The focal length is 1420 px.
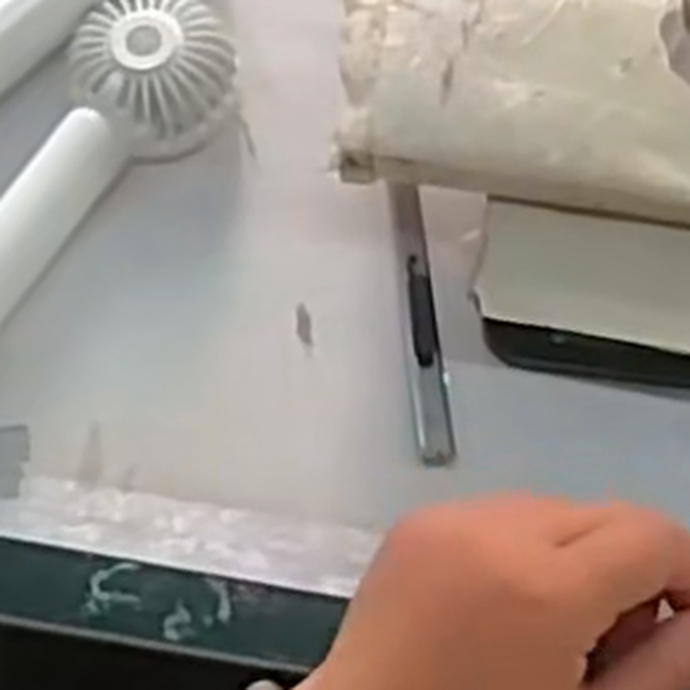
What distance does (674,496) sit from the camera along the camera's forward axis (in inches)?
17.81

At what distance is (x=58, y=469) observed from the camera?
46.4cm

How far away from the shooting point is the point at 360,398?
1.527ft

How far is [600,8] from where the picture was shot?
0.448 metres

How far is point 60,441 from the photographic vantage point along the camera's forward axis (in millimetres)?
466

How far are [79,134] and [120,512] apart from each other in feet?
0.410

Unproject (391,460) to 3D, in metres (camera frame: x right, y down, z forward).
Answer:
(0.015, 0.036, 0.457)

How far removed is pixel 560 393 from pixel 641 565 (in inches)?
3.82

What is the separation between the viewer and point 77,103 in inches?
19.00

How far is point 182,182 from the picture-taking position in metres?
0.491

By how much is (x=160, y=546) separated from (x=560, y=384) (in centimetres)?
13.8

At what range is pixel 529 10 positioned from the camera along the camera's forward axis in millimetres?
448

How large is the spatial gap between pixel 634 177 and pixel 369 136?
0.273 feet

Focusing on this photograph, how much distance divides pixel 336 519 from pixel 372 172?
0.110m

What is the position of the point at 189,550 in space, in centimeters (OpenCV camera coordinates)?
(-4.8, 6.3, 45.4)

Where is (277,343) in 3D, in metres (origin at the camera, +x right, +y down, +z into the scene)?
(-0.022, -0.001, 0.474)

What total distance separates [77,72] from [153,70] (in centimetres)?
2.7

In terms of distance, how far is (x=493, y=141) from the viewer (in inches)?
17.19
